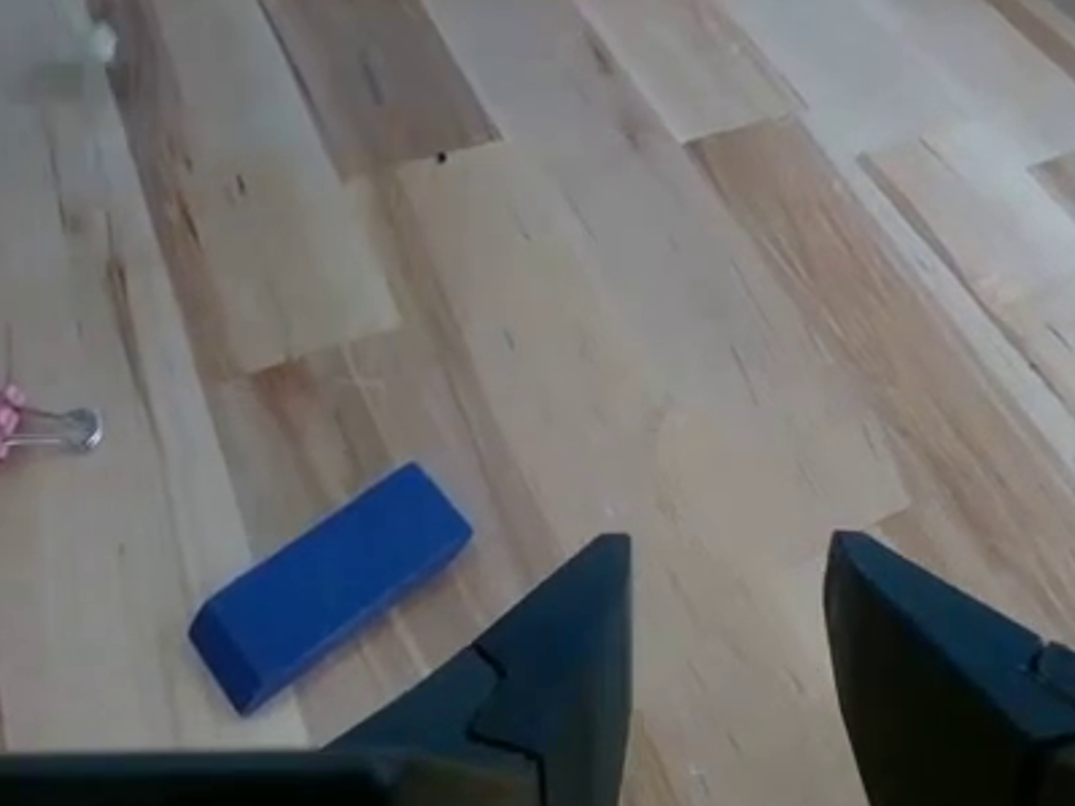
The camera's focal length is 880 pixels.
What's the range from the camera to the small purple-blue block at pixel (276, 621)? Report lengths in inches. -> About 6.0 in.
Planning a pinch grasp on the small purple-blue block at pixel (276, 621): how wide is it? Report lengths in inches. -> That'd be about 0.8 in.
